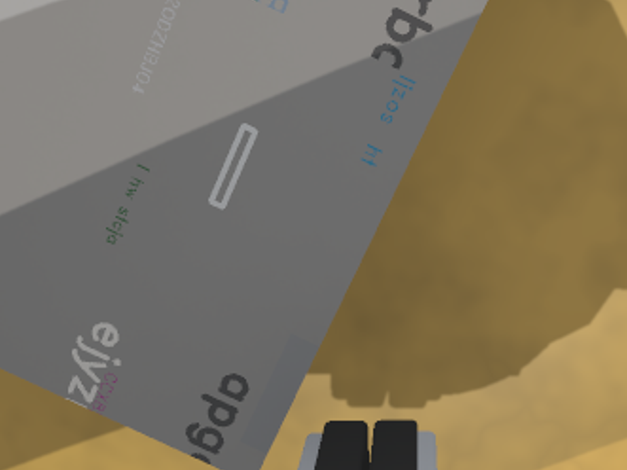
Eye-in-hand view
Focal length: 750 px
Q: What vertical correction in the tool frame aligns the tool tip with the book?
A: 76 mm up.
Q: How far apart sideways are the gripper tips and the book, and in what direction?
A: 33 mm to the left.
